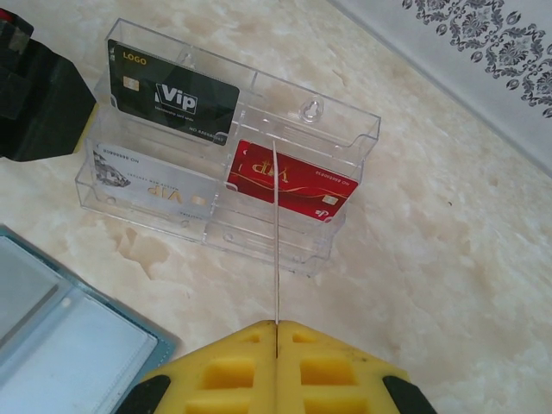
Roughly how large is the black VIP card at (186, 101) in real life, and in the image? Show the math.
Physical size ≈ 8.6 cm
Opposite edges: (110, 72), (231, 119)
Apparent size = √((231 - 110)² + (119 - 72)²) = 130 px
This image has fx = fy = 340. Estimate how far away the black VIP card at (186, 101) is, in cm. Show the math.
Distance from the camera = focal length × physical size / apparent size = 340 × 8.6 / 130 = 22.5 cm
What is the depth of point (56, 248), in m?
0.245
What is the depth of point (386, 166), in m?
0.373
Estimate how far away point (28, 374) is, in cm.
20.1
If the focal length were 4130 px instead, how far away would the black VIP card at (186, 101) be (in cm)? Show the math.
Distance from the camera = focal length × physical size / apparent size = 4130 × 8.6 / 130 = 273.2 cm
